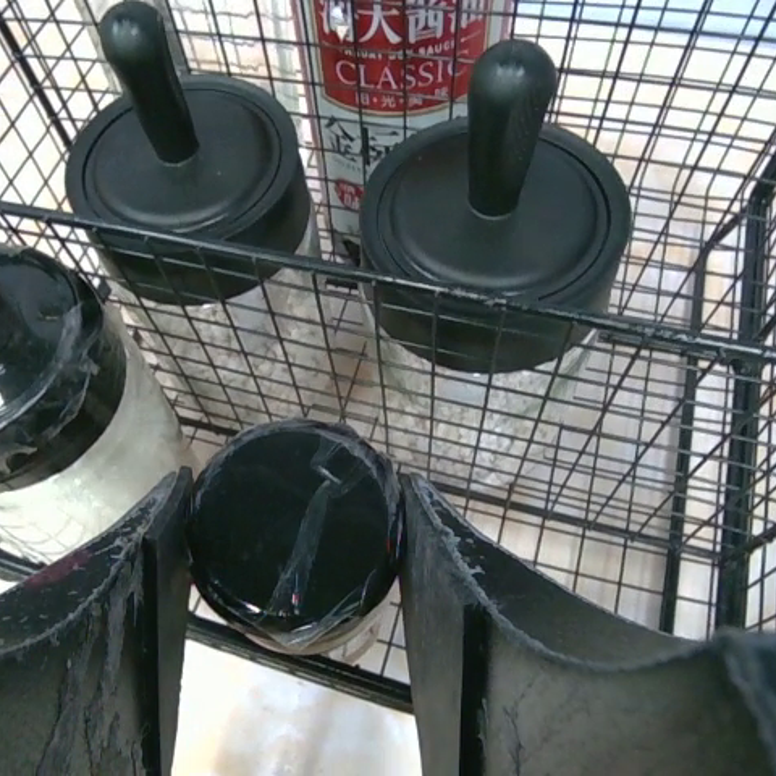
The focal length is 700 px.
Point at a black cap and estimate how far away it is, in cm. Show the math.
Location: (296, 510)
Edge pixels: (295, 419), (295, 652)
Span in the image = 652 - 419 = 233 px
Actual span ≈ 4.1 cm
Distance from the camera = focal length * actual span / span in the image = 700 * 4.1 / 233 = 12.3 cm
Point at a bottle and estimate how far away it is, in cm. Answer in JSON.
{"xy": [12, 403], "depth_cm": 14.8}
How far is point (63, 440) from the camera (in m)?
0.157
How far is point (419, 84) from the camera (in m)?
0.192
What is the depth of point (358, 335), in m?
0.289
